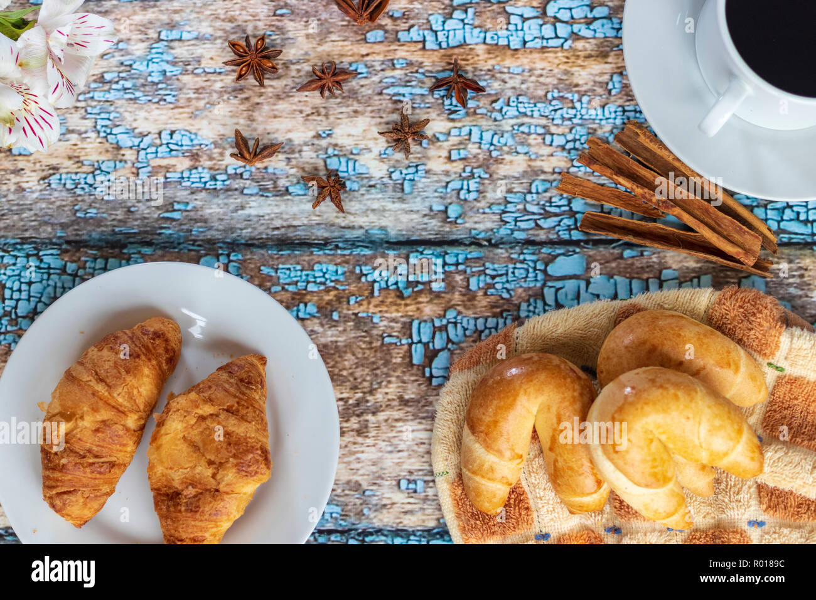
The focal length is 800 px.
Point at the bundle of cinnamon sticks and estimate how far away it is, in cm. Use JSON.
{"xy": [665, 199], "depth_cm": 38.9}
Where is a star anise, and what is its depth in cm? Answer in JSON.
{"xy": [253, 59], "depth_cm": 39.5}
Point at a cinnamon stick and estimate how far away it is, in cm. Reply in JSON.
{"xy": [665, 240], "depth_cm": 39.3}
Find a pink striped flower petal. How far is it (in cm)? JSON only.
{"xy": [68, 78], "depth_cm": 32.5}
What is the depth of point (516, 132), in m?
0.401
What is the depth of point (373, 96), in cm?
40.3
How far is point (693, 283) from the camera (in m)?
0.398
